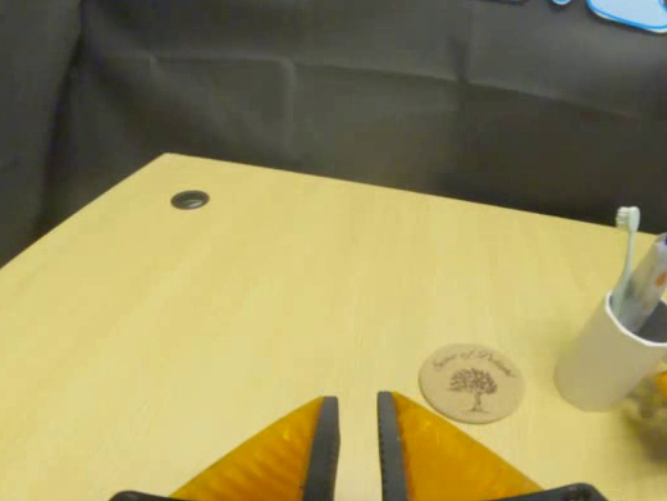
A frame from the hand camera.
- From the camera's point of view, which is nearer: point (x=224, y=36) or the coaster at (x=471, y=382)?
- The coaster at (x=471, y=382)
- What distance separates the desktop at (x=150, y=345) from the cup at (x=598, y=364)?
- 425 millimetres
- The coaster at (x=471, y=382) is how far from point (x=103, y=44)?
- 1101 millimetres
- Which one is more in the foreground, the cup at (x=598, y=364) or the desktop at (x=150, y=345)?
- The cup
- Between point (x=302, y=185) and point (x=22, y=282), what's closest to the camera?
- Point (x=22, y=282)
- What distance is point (x=576, y=329) from the camera at?
- 418 millimetres
- How far off is point (x=202, y=365) from point (x=224, y=36)?
- 724 millimetres
- Work out how far point (x=202, y=365) is from the camera's viewpoint.
- 363 millimetres
